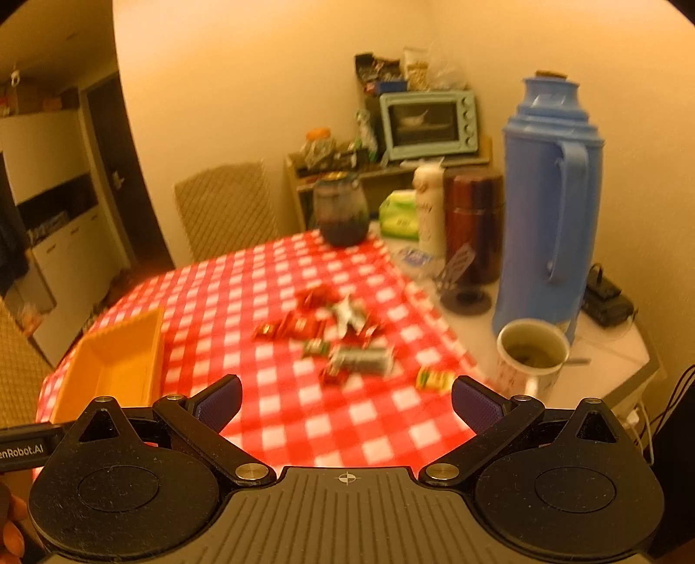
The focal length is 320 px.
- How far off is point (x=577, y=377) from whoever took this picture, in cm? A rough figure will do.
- about 34 centimetres
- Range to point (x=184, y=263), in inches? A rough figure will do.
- about 63 inches
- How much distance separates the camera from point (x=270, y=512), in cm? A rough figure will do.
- about 5 centimetres
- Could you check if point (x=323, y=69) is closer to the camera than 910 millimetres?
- no
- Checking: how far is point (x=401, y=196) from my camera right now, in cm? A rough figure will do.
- about 75 centimetres
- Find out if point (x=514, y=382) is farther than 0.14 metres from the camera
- yes
